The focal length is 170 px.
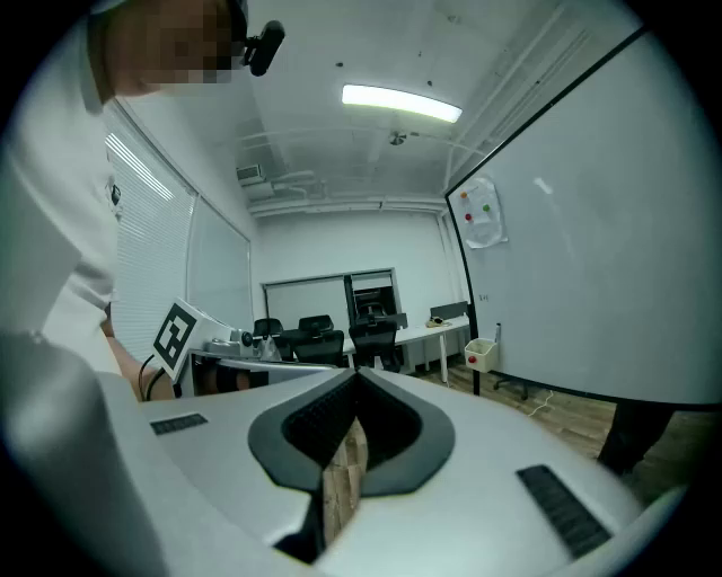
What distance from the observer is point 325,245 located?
106.45 inches

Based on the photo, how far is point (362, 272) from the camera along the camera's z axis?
278.0 centimetres

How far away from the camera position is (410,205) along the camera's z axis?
277.2 centimetres

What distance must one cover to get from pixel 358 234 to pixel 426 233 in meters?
1.307

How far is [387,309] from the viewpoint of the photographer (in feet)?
9.410

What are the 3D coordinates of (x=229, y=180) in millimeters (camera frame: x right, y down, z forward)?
(-1626, -1306, 1613)

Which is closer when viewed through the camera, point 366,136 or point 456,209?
point 456,209

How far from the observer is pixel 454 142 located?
1.627 m

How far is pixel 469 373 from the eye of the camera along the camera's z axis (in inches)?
80.30

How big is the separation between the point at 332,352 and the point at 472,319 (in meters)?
1.295

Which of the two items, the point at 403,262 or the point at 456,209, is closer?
the point at 456,209

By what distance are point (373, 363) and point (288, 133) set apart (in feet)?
10.105

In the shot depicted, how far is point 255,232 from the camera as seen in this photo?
2.422 meters

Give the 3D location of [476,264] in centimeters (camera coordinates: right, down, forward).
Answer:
(52.3, -9.6, 67.9)

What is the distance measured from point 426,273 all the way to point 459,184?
2.338 m

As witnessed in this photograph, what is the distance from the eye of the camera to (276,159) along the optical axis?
7.063 feet

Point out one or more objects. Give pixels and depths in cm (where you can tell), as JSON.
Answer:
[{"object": "basket", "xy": [484, 353], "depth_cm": 60.2}, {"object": "board", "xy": [609, 260]}]

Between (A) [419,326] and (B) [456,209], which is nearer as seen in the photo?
(B) [456,209]
